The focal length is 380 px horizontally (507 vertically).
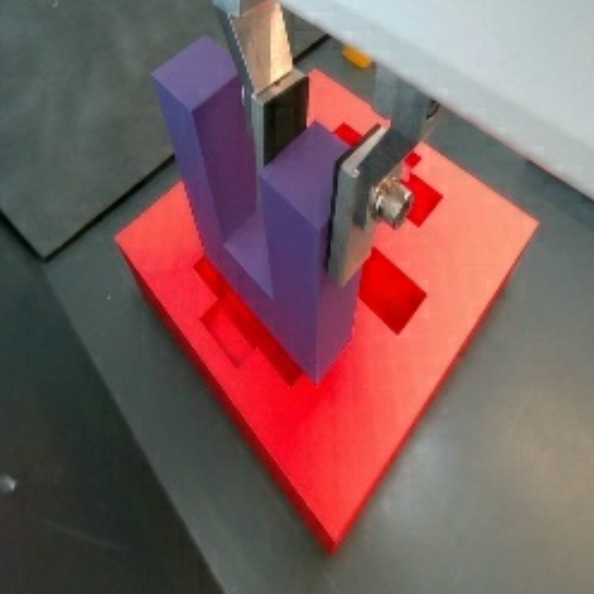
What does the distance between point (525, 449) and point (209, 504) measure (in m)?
0.22

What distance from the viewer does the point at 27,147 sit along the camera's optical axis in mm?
335

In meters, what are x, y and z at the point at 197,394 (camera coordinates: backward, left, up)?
(-0.288, 0.077, -0.056)

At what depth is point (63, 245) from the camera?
0.36m

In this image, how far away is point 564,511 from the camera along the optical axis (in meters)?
0.25

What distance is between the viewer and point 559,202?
0.36 m

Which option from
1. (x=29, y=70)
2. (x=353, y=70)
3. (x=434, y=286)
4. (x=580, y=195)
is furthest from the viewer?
(x=353, y=70)

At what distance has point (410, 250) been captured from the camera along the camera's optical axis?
275mm

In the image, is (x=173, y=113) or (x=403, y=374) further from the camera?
(x=403, y=374)

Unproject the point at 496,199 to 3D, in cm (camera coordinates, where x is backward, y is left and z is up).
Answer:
(-29.3, -15.5, 5.6)

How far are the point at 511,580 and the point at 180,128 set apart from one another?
271 mm

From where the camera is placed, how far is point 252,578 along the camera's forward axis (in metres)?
0.23

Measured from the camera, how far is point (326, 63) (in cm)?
47.7

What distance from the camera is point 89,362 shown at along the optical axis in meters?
0.30

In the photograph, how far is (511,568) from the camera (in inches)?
9.15

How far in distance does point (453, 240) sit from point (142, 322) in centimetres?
25.5

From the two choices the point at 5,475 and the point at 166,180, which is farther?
the point at 166,180

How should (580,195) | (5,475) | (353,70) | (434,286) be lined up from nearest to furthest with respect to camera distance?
(5,475)
(434,286)
(580,195)
(353,70)

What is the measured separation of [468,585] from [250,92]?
24.3 centimetres

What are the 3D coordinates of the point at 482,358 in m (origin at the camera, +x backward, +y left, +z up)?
(-0.295, -0.145, -0.036)

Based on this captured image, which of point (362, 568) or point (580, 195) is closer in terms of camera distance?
point (362, 568)

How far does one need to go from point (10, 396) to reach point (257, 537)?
0.16 m

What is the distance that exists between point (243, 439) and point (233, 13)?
8.41 inches
